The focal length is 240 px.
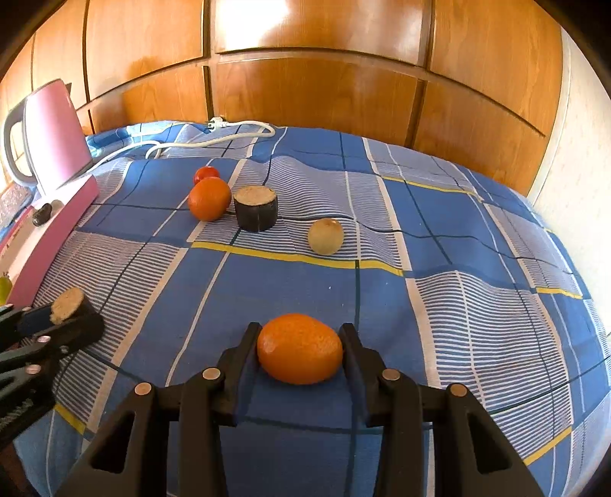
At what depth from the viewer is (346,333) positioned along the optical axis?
0.104 metres

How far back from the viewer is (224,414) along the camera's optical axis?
61 mm

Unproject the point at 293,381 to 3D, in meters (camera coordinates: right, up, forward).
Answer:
(-0.003, -0.050, 0.093)

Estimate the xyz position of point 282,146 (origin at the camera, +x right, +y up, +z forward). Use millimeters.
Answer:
(-25, 160, 282)

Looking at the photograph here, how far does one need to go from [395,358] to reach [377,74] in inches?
16.68

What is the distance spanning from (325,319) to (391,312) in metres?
0.042

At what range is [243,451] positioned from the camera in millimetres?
77

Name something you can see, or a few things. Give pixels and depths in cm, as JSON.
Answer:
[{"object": "wooden wardrobe", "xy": [306, 77], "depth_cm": 30.7}]

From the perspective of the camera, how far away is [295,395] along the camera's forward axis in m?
0.098

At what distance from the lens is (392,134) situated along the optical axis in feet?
1.197

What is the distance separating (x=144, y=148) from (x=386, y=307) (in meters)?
0.471

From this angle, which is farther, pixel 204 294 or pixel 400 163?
pixel 400 163

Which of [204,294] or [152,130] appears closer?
[204,294]

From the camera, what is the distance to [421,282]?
5.93 inches

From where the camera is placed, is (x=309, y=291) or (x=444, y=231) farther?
(x=444, y=231)

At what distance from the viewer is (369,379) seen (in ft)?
0.243

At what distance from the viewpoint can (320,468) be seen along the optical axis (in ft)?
0.239

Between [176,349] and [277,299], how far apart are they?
0.066 meters
